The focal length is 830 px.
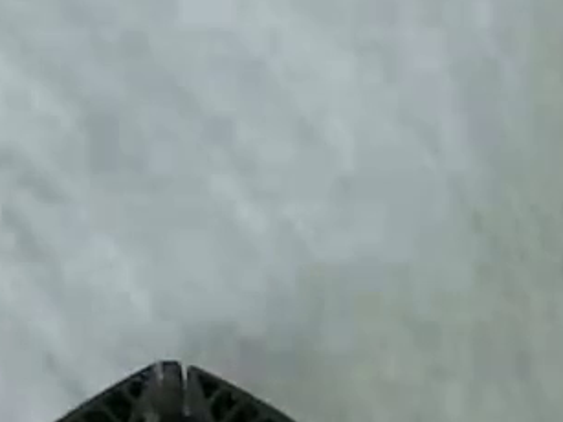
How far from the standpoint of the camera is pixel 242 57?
14.9cm

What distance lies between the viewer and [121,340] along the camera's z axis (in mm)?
138

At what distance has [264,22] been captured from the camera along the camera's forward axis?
15.0cm

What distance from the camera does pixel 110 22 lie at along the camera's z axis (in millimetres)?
144

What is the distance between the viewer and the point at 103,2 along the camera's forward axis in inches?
5.66

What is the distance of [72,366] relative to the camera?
0.445ft

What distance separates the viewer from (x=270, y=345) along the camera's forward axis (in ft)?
0.47

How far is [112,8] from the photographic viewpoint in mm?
144
